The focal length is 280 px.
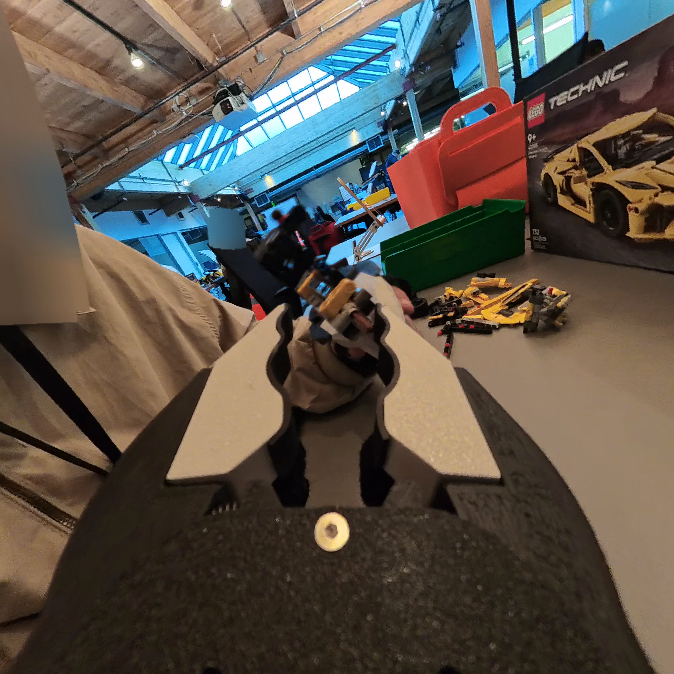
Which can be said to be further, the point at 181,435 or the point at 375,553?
the point at 181,435

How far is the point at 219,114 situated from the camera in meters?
3.995

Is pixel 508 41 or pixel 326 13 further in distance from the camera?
pixel 508 41

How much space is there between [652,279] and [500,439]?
0.469 m

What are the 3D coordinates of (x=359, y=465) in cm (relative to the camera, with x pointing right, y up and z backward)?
(2.4, -13.2, -28.9)

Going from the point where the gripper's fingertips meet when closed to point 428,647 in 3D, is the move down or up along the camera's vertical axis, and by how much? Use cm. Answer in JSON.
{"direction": "down", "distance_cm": 5.7}

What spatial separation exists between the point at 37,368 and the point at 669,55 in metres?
0.675

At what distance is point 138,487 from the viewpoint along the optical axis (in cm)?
6.0

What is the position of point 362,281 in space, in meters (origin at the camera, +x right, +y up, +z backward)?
(0.023, 0.049, -0.248)

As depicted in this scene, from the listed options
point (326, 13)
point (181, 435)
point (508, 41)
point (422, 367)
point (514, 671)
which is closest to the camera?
point (514, 671)

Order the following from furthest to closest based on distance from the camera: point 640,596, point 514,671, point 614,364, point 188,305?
point 188,305, point 614,364, point 640,596, point 514,671

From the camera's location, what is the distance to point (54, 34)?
282.8 centimetres

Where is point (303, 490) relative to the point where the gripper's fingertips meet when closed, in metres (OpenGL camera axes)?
(-0.033, -0.173, -0.138)

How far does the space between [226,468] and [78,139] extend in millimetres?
6297

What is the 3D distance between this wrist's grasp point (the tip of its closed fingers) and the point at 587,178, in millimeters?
492

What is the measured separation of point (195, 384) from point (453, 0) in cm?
697.0

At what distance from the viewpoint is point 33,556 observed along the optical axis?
21.1 cm

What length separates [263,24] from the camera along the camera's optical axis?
12.486ft

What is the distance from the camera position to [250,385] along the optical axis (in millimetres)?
86

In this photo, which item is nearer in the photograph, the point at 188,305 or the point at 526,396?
the point at 526,396

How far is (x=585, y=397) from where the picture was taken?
256 millimetres

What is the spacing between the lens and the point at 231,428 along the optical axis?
7.3 centimetres

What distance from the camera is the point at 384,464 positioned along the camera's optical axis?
2.91 inches

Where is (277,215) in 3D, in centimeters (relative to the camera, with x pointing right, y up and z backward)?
(-5.7, 11.6, -27.0)

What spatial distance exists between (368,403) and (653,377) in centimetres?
27.1

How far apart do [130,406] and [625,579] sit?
16.46 inches

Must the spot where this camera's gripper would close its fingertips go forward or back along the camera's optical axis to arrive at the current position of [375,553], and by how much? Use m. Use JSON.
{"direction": "back", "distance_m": 0.105}
